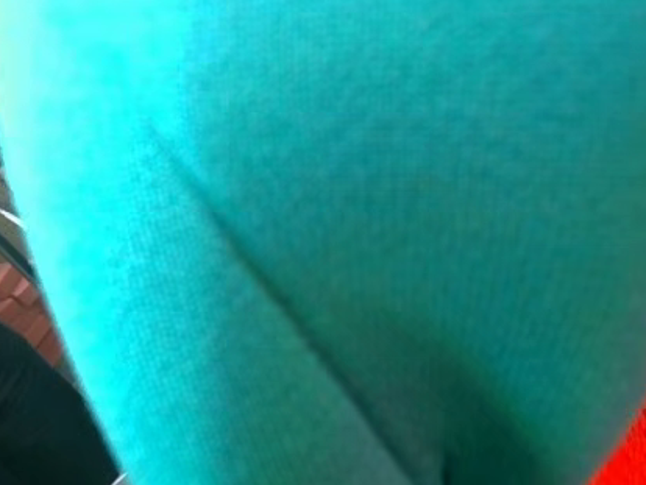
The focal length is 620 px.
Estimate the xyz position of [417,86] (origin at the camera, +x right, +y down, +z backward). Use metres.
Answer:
(0.008, -0.013, -0.051)

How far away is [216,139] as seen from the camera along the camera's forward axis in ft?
0.172

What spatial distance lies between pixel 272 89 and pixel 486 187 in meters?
0.020

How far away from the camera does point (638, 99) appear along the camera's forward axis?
5.2cm

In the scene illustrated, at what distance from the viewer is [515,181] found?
0.053 metres

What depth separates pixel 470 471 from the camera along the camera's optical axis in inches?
2.26

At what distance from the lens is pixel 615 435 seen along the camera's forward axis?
6.0 centimetres

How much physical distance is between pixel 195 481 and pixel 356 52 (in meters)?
0.038

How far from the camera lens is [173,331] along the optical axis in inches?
2.04

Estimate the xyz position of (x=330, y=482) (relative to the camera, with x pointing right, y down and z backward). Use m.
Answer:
(0.001, 0.020, -0.050)

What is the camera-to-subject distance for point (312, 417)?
0.051 metres

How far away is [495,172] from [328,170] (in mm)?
14

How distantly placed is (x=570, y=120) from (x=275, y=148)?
25 millimetres

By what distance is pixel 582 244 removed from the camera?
5.4 cm

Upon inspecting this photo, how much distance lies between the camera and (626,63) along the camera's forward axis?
0.052 meters

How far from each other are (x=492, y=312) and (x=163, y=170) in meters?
0.031

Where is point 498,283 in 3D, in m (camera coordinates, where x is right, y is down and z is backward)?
(0.015, 0.004, -0.054)
